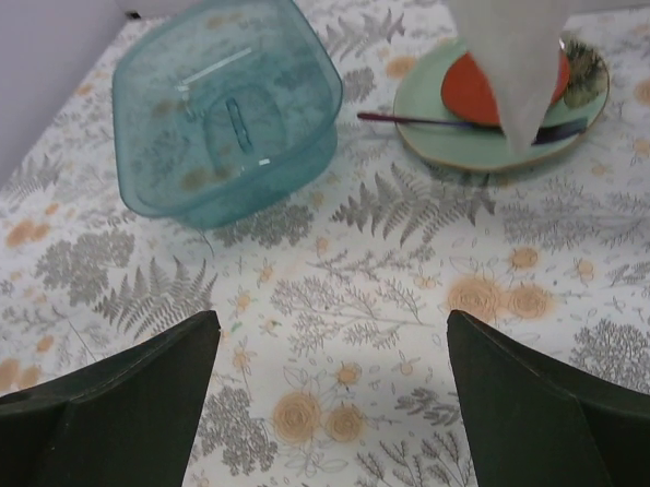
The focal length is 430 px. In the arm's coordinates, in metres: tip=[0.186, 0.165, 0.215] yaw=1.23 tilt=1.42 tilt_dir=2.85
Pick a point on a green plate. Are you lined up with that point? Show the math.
Green plate: at (469, 150)
Where the gripper would land if it went straight down: (419, 427)
Offset right in the picture ≈ 0.073 m
Offset up in the picture ≈ 0.243 m
Picture right, in the arm's axes = (cos(yaw), sin(yaw)) = (cos(1.23), sin(1.23)) = (0.334, 0.942)
Picture up, in the arm's axes = (-sin(yaw), cos(yaw)) = (-0.942, 0.334)
Move = offset right * picture right + offset up * picture up = 0.073 * (0.334, 0.942) + 0.243 * (-0.942, 0.334) = (-0.205, 0.150) m
Target = tip + move = (0.186, 0.165) + (-0.205, 0.150) = (-0.019, 0.315) m
Length of the move = sqrt((-0.205)^2 + 0.150^2) = 0.254 m
Lined up (within 0.02 m)? 0.254 >= 0.02, so no
